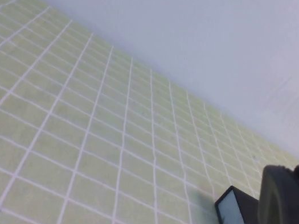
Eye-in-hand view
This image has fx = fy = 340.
**Question:** Checking: how far is the case near (232, 213) from my camera right now? [cm]
**Answer:** That's 42.0cm.

**Question:** What's the length of the vector from the case near (232, 213) to point (65, 202)? [cm]
**Answer:** Estimated: 21.0cm.

**Question:** Assess if point (265, 95) is at a larger distance from the camera than point (27, 103). (Y/N)
**Answer:** Y

